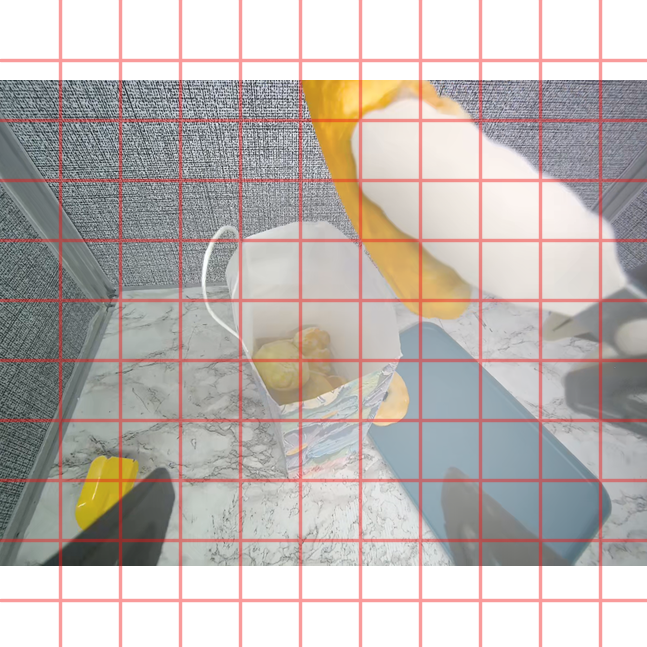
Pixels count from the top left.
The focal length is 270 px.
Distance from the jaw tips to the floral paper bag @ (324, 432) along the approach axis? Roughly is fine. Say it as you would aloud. Fifteen centimetres.
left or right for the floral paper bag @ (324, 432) Right.
